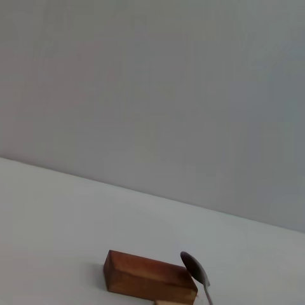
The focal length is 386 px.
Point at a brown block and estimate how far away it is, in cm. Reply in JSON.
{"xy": [147, 277], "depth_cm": 25.4}
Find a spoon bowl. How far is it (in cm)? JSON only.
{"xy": [195, 269], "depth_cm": 27.6}
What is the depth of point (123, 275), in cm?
25.1
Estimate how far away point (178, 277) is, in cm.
26.8
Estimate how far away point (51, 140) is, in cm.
46.7
